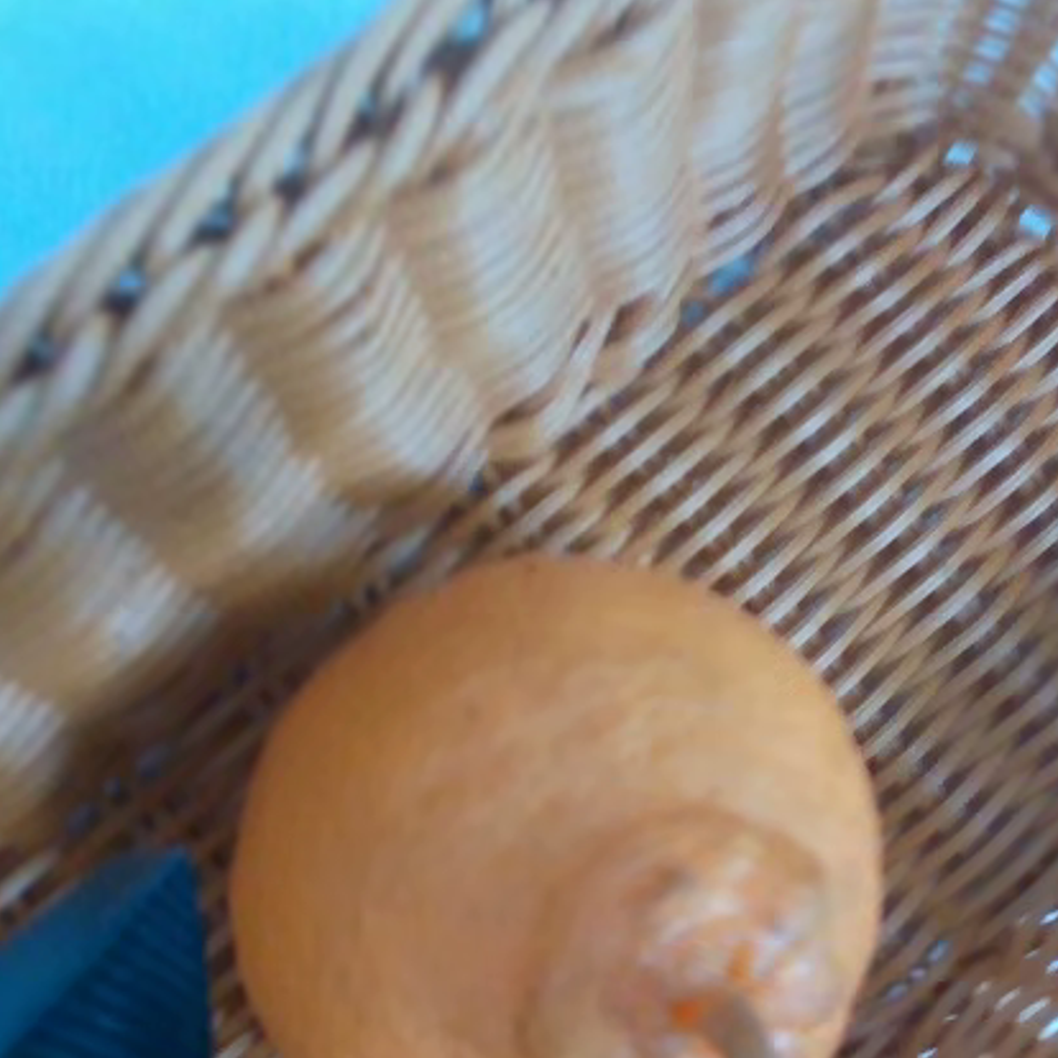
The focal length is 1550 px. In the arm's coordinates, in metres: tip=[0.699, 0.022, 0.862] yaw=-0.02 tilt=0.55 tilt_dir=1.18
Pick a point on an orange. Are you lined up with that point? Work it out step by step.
Orange: at (555, 859)
Going straight down, the gripper lands at: (589, 916)
Offset right in the picture ≈ -0.002 m
Offset up in the picture ≈ 0.005 m
Picture right, in the arm's axes = (cos(yaw), sin(yaw)) = (cos(-0.02), sin(-0.02)) = (1.000, -0.020)
Picture up, in the arm's axes = (-sin(yaw), cos(yaw)) = (0.020, 1.000)
Move = offset right × picture right + offset up × picture up = -0.002 × (1.000, -0.020) + 0.005 × (0.020, 1.000) = (-0.002, 0.005) m
Goal = tip + move = (0.699, 0.022) + (-0.002, 0.005) = (0.697, 0.027) m
Distance to move = √((-0.002)² + 0.005²) = 0.005 m
Lined up (within 0.02 m)? 0.005 < 0.02, so yes
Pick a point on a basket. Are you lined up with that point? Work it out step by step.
Basket: at (563, 244)
Going straight down, the gripper lands at: (589, 916)
Offset right in the picture ≈ 0.003 m
Offset up in the picture ≈ 0.080 m
Picture right, in the arm's axes = (cos(yaw), sin(yaw)) = (cos(-0.02), sin(-0.02)) = (1.000, -0.020)
Picture up, in the arm's axes = (-sin(yaw), cos(yaw)) = (0.020, 1.000)
Move = offset right × picture right + offset up × picture up = 0.003 × (1.000, -0.020) + 0.080 × (0.020, 1.000) = (0.005, 0.080) m
Goal = tip + move = (0.699, 0.022) + (0.005, 0.080) = (0.704, 0.102) m
Distance to move = √(0.005² + 0.080²) = 0.080 m
Lined up (within 0.02 m)? 0.080 ≥ 0.02, so no
